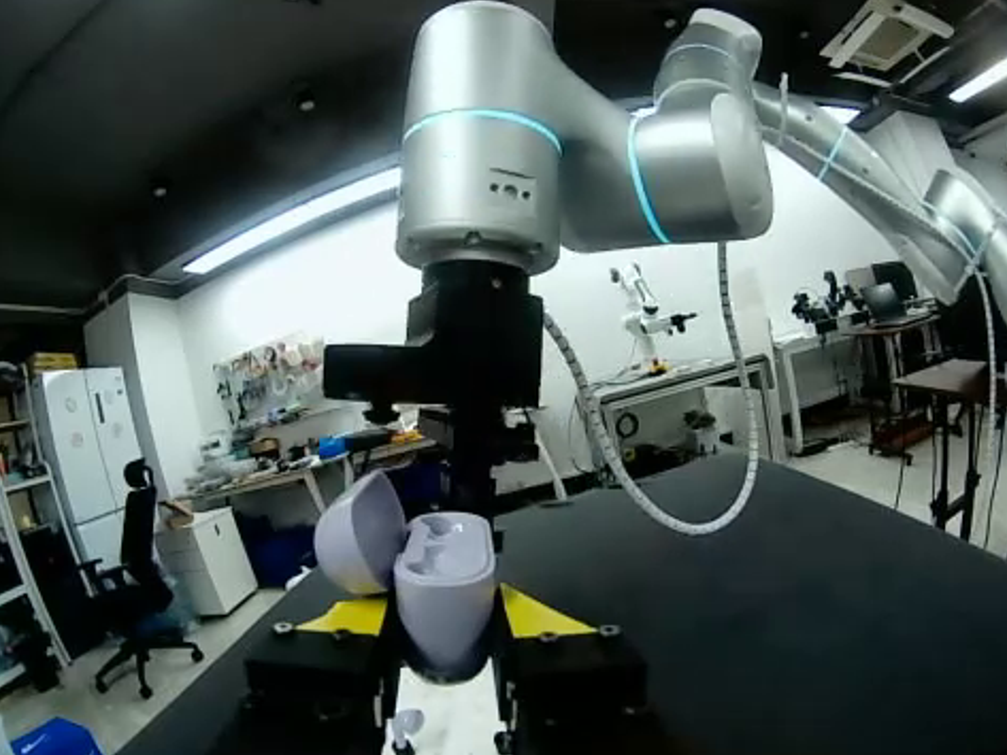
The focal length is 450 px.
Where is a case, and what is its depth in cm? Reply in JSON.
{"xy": [443, 600], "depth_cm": 9.7}
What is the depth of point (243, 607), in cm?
245.0
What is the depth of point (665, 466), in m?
2.511
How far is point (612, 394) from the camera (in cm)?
215.5
